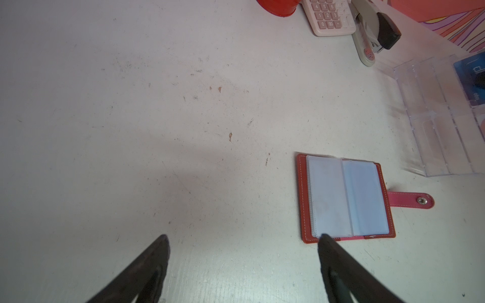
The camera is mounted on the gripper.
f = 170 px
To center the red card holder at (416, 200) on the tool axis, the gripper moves 0.260 m to the right and 0.088 m down.
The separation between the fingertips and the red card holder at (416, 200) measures 0.302 m.
